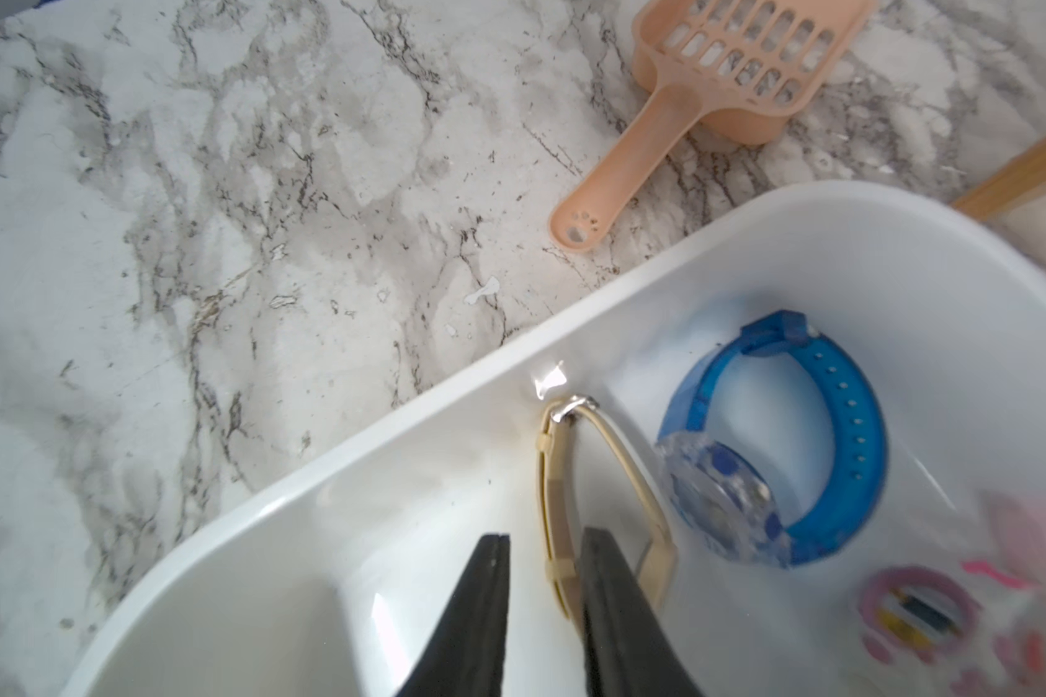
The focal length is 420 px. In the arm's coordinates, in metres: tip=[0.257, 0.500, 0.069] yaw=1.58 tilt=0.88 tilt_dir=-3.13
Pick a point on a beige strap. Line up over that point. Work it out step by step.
Beige strap: pixel (558, 533)
Where the gripper would land: (533, 547)
Error right in the picture ~ 0.008 m
Error up in the picture ~ 0.004 m
Picture right, in the arm's axes = (cos(yaw), sin(yaw)) = (cos(1.58), sin(1.58)) = (-0.009, 1.000)
Picture up, in the arm's axes = (-sin(yaw), cos(yaw)) = (-1.000, -0.009)
Move = error right * picture right + error up * picture up = 0.008 * (-0.009, 1.000) + 0.004 * (-1.000, -0.009) = (-0.004, 0.008) m
New position = tip + move = (0.257, 0.500) + (-0.004, 0.008) = (0.253, 0.508) m
Distance to move = sqrt((-0.004)**2 + 0.008**2) = 0.009 m
Lined up before the move (within 0.02 m)? 0.009 < 0.02, so yes
